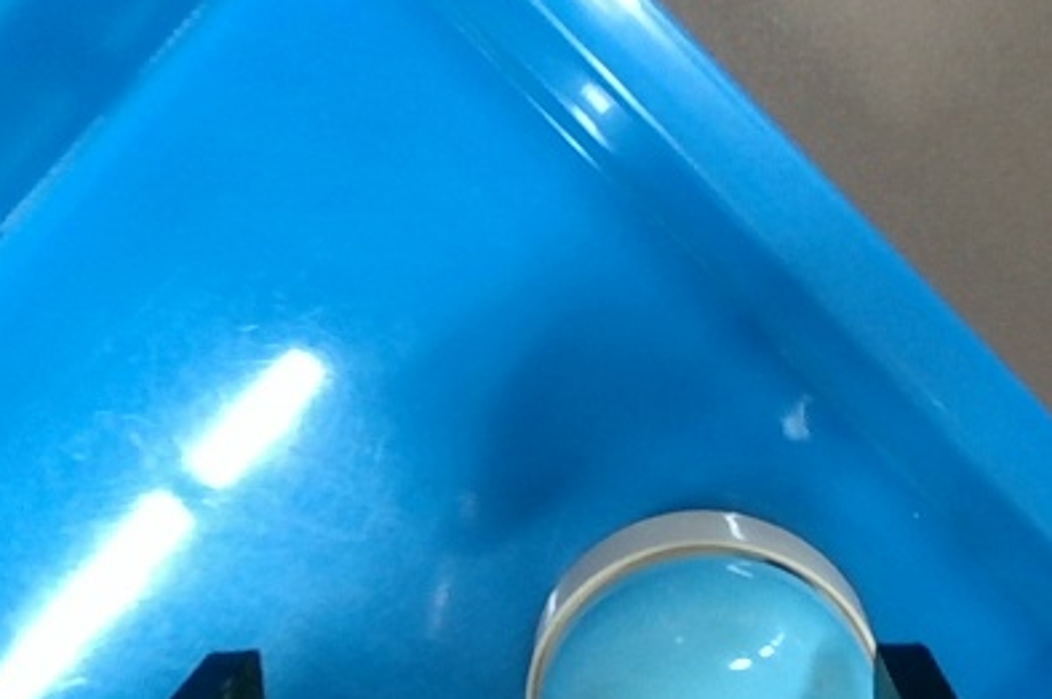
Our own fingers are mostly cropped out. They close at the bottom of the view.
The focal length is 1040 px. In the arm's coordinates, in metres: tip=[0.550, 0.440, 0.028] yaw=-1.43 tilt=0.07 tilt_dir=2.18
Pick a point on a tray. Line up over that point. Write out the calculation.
Tray: pixel (284, 246)
Going straight down, the gripper lands at: (573, 643)
Offset right in the picture ≈ -0.053 m
Offset up in the picture ≈ 0.064 m
Picture right, in the arm's axes = (cos(yaw), sin(yaw)) = (cos(-1.43), sin(-1.43)) = (0.140, -0.990)
Picture up, in the arm's axes = (-sin(yaw), cos(yaw)) = (0.990, 0.140)
Move = offset right × picture right + offset up × picture up = -0.053 × (0.140, -0.990) + 0.064 × (0.990, 0.140) = (0.056, 0.061) m
Target = tip + move = (0.550, 0.440) + (0.056, 0.061) = (0.606, 0.501) m
Distance to move = √(0.056² + 0.061²) = 0.083 m
Lined up already (within 0.02 m)? 0.083 ≥ 0.02, so no
